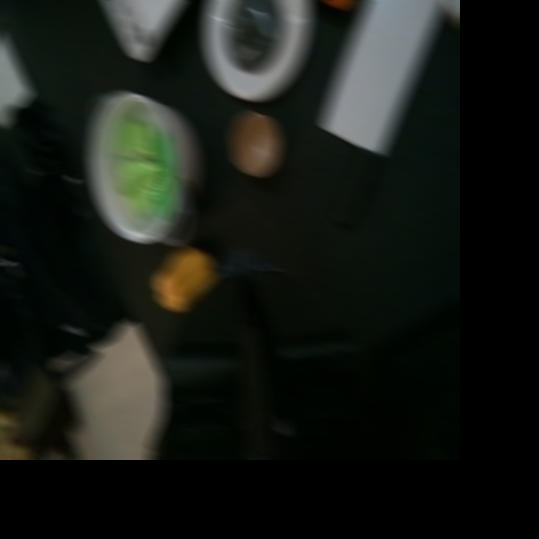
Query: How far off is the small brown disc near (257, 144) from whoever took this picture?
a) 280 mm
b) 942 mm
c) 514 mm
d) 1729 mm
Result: a
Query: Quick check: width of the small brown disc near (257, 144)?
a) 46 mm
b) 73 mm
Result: a
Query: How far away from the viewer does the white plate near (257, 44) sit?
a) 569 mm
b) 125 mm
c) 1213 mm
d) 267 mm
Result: d
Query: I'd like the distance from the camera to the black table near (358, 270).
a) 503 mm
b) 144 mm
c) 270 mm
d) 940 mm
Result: c
